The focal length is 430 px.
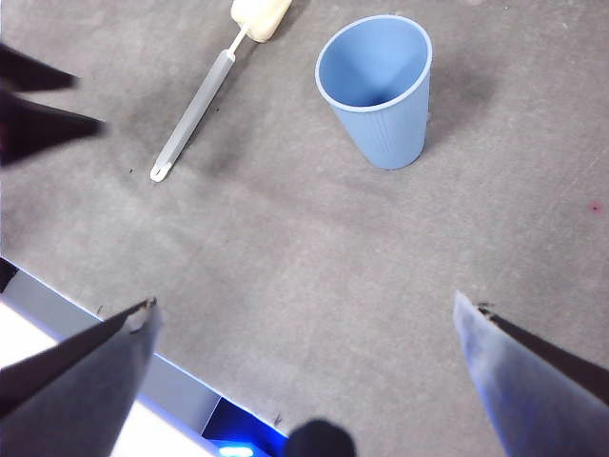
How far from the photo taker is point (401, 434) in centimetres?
6.3

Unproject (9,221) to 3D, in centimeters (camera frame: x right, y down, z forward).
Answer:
(-37.0, -0.7, 52.5)

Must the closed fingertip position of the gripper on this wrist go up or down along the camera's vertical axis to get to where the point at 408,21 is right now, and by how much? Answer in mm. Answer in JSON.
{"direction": "up", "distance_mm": 171}

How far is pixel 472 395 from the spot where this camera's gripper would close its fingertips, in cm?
22.5

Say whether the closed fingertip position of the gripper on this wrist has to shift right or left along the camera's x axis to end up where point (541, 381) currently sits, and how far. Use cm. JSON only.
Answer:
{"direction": "right", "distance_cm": 4.4}

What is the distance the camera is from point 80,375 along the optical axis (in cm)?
8.1

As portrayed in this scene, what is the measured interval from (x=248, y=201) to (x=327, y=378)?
7.33 inches

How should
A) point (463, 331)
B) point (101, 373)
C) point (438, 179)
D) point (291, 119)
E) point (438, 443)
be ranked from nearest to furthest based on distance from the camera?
point (438, 443) → point (101, 373) → point (463, 331) → point (438, 179) → point (291, 119)

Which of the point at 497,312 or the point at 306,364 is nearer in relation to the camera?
the point at 497,312

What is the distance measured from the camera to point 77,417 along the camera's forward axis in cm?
5.3

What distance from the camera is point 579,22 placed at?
38.7 cm

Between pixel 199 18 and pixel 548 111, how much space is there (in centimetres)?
42.7

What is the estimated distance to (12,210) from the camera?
1.736 ft

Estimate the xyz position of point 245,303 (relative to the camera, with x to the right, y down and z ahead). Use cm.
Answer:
(-6.1, 6.9, 38.9)

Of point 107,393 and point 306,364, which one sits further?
point 306,364

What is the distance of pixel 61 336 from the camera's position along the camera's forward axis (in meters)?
0.447

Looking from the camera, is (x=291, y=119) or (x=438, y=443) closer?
(x=438, y=443)

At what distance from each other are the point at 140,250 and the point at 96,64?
0.302 metres

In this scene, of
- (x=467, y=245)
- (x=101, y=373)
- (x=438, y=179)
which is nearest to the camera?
(x=101, y=373)

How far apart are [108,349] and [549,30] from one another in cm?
44.8

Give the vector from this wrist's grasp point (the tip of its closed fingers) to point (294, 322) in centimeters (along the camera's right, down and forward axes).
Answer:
(-1.5, 5.6, 23.4)

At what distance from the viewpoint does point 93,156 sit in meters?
0.519

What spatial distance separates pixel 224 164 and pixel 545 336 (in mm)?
332

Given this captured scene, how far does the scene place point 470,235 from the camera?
34.9 cm

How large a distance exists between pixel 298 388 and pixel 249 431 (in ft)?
0.965

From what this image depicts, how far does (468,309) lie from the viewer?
0.371 ft

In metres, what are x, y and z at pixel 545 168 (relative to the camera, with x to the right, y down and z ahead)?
(0.189, -0.048, 0.349)
